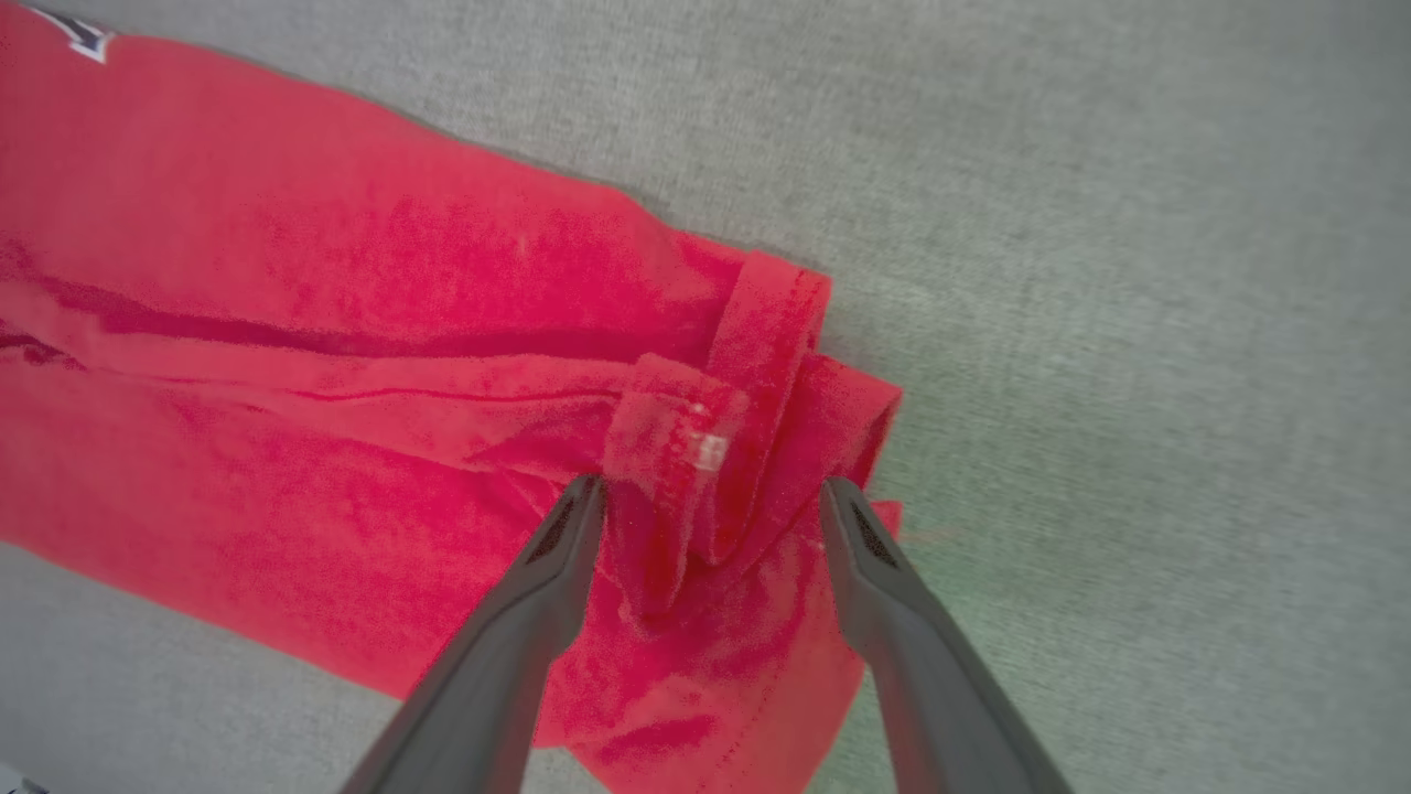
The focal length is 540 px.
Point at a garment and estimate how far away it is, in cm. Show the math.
Pixel: (355, 326)
Endpoints: (302, 658), (505, 158)
Size in pixels = sqrt((505 - 302)^2 + (658 - 158)^2) = 540 px
True size: about 13.1 cm
Distance = focal length * true size / size in pixels = 540 * 13.1 / 540 = 13.1 cm
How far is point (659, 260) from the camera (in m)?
0.12
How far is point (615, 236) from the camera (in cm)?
11.5
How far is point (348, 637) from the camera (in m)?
0.13
